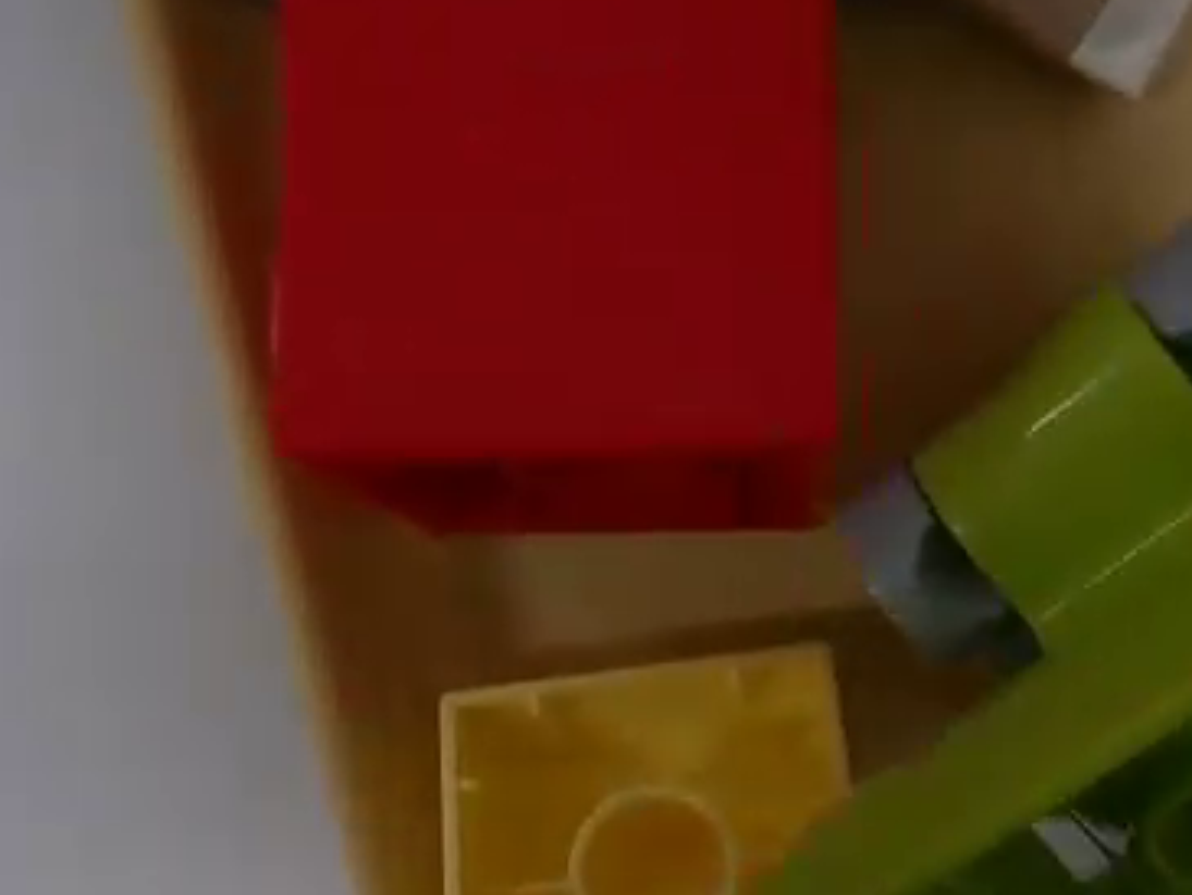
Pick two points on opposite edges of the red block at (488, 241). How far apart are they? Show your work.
True span ≈ 3.1 cm
Edges: (282, 241), (834, 241)
Span in pixels = 834 − 282 = 552 px
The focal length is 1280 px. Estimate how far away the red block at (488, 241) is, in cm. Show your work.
Depth = focal length × true span ÷ span in pixels = 1280 × 3.1 ÷ 552 = 7.2 cm
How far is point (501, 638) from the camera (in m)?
0.109
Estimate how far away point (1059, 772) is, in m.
0.063
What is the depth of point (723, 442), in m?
0.072
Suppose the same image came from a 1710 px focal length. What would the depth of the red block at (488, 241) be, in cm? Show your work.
Depth = focal length × true span ÷ span in pixels = 1710 × 3.1 ÷ 552 = 9.6 cm
